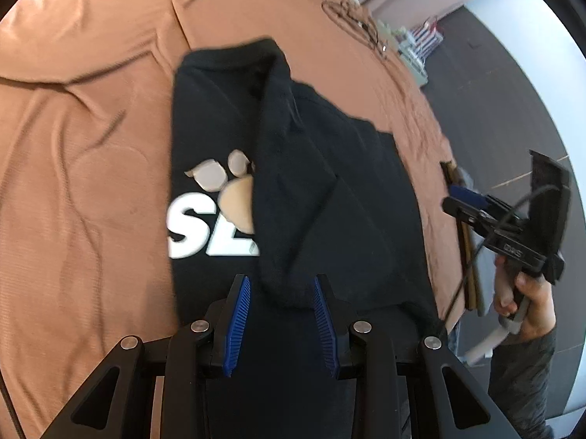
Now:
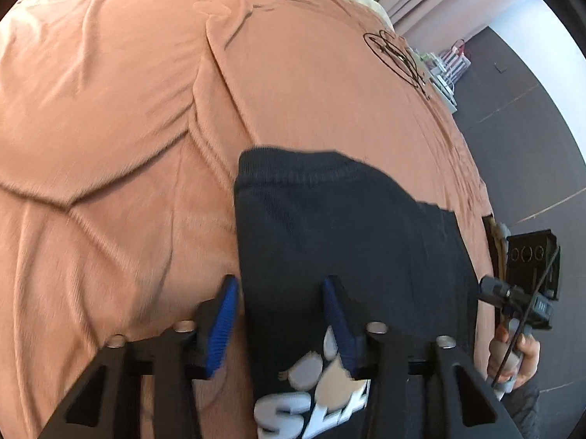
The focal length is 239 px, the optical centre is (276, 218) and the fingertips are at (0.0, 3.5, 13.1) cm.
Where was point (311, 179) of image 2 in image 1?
[225, 66]
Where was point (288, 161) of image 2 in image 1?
[212, 55]
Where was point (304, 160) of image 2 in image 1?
[223, 55]
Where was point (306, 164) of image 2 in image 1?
[224, 57]
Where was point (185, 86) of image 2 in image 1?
[151, 28]
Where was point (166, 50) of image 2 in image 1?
[140, 10]
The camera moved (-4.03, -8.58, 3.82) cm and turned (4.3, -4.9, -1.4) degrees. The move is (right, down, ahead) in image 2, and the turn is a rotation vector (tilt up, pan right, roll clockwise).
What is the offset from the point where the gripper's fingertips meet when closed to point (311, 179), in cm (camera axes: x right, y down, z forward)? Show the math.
Same point in image 1: (225, 66)
Lens distortion: too large to triangulate
Depth: about 14.1 cm
Right of the camera = (x - centre x) * depth / focal length = (311 - 276) * 14.1 / 239 = 2.1 cm
Down from the camera = (y - centre y) * depth / focal length = (179 - 218) * 14.1 / 239 = -2.3 cm
From the fingertips = (right, down, depth) - fingertips = (2.1, -2.3, 14.1) - (0.0, 3.5, 13.1) = (2.1, -5.8, 1.0) cm
Between the fingers? no
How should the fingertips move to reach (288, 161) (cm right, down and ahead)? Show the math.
Same point in image 1: (212, 55)
Lens distortion: too large to triangulate
Depth: about 13.7 cm
Right of the camera = (x - centre x) * depth / focal length = (288 - 276) * 13.7 / 239 = 0.7 cm
Down from the camera = (y - centre y) * depth / focal length = (161 - 218) * 13.7 / 239 = -3.3 cm
From the fingertips = (right, down, depth) - fingertips = (0.7, -3.3, 13.7) - (0.0, 3.5, 13.1) = (0.7, -6.8, 0.6) cm
Between the fingers? no
